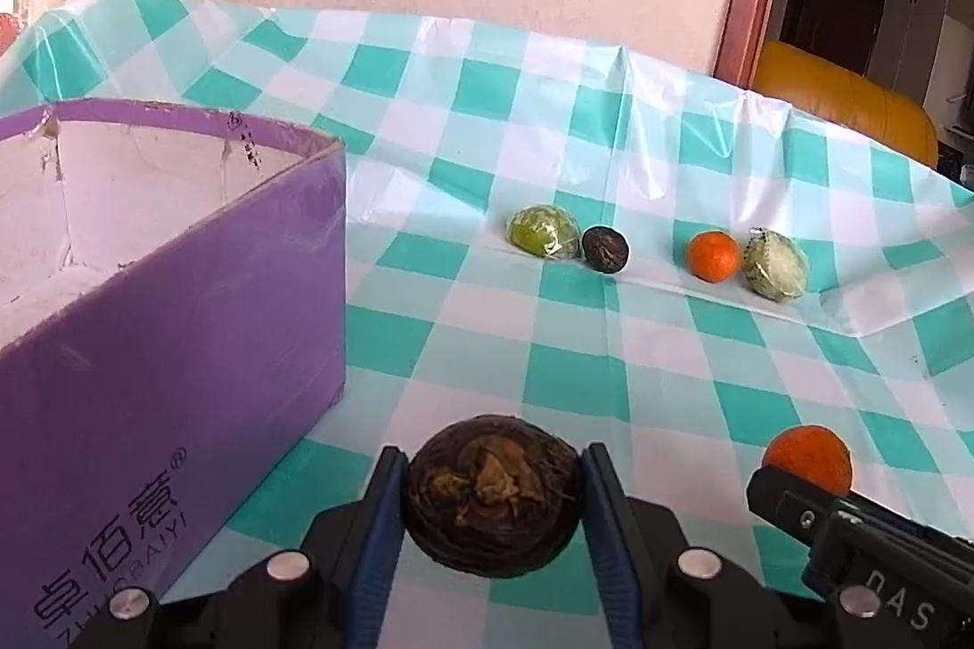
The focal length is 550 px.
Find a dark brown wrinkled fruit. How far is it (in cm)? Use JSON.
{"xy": [491, 495], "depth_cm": 10.2}
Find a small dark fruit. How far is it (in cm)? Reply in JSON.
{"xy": [605, 250], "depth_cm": 40.8}
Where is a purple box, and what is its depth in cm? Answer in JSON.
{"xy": [61, 333], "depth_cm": 8.5}
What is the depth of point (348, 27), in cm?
49.7
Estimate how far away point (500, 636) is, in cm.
16.5
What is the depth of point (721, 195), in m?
0.489
